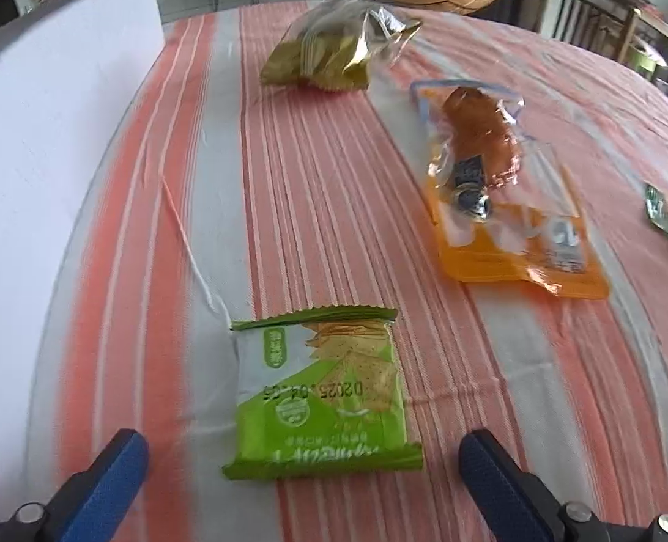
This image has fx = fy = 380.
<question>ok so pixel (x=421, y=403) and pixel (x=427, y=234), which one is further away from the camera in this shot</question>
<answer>pixel (x=427, y=234)</answer>
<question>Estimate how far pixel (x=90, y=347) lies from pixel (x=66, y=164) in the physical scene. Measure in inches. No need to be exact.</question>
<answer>4</answer>
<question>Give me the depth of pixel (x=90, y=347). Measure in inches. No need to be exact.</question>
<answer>5</answer>
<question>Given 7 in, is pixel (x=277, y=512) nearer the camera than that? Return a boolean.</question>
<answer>true</answer>
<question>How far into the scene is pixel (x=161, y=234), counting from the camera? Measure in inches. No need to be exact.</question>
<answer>6</answer>
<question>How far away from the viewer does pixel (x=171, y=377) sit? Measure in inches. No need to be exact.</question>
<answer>5</answer>
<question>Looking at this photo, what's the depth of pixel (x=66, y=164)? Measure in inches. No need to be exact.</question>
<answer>6</answer>
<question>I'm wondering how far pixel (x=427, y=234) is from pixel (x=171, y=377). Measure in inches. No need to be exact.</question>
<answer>5</answer>
